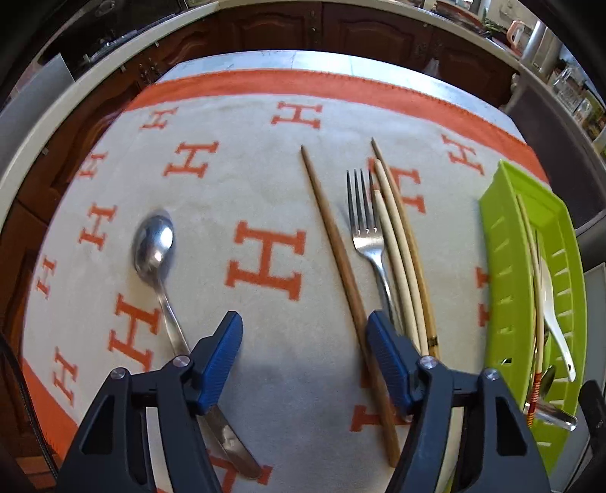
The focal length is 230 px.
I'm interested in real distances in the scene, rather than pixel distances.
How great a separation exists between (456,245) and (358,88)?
0.21 m

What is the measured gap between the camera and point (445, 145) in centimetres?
18.6

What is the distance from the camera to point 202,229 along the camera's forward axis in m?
0.15

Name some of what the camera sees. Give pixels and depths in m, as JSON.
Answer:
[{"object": "H-patterned cloth", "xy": [265, 182], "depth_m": 0.164}, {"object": "brown chopstick", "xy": [333, 243], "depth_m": 0.144}, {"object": "steel spoon", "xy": [153, 243], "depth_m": 0.136}, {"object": "fork", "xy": [365, 235], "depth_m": 0.147}]

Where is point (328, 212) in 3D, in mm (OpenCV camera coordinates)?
(18, -30, 152)

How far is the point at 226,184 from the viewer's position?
164 millimetres

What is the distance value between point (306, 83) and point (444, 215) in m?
0.21

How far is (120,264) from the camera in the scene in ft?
0.47

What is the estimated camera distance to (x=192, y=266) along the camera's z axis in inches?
5.57

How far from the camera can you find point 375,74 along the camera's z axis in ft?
0.80

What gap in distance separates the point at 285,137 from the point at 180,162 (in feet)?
0.32

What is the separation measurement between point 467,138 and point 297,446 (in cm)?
33.0

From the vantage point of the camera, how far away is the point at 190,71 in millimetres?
267

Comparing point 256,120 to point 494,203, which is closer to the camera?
point 494,203

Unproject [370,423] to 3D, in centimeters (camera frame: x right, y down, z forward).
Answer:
(4.0, 9.7, 10.6)

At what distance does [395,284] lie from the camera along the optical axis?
0.14 metres

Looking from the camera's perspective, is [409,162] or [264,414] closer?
[264,414]

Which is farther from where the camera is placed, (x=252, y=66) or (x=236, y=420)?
(x=252, y=66)
